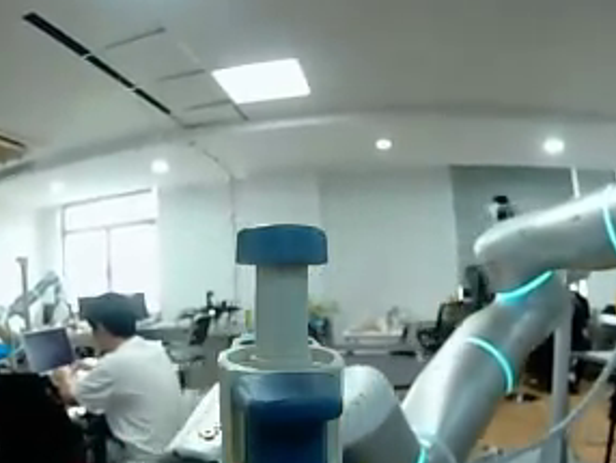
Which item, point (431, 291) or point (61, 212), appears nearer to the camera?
point (431, 291)

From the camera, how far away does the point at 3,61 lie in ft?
7.239

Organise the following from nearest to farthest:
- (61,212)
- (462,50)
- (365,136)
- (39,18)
(39,18), (462,50), (365,136), (61,212)

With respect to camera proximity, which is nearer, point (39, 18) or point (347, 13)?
point (39, 18)

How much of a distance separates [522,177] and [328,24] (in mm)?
3784

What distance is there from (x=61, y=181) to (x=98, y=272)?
4.774 ft

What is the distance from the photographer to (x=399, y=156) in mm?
4931

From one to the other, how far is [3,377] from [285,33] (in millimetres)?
2308

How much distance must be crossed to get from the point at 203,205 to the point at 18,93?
308.2cm

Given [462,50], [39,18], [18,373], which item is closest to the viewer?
[18,373]

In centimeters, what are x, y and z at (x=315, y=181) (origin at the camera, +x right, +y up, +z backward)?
(9.3, 59.1, -542.3)

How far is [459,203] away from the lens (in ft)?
17.476

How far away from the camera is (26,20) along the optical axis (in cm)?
190.0

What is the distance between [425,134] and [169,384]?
3.351 m

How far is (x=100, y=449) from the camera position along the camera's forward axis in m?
1.437

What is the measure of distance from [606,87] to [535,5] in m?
1.339

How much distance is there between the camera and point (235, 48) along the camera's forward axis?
270.8cm

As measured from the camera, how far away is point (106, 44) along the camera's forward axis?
7.797 feet

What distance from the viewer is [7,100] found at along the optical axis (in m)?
2.699

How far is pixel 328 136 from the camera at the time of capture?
4269 mm

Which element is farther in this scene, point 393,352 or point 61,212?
point 61,212

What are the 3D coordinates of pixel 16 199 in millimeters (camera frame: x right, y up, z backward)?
(-3801, 585, -5160)

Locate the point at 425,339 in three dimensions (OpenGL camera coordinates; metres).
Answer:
(1.221, -1.078, -4.512)
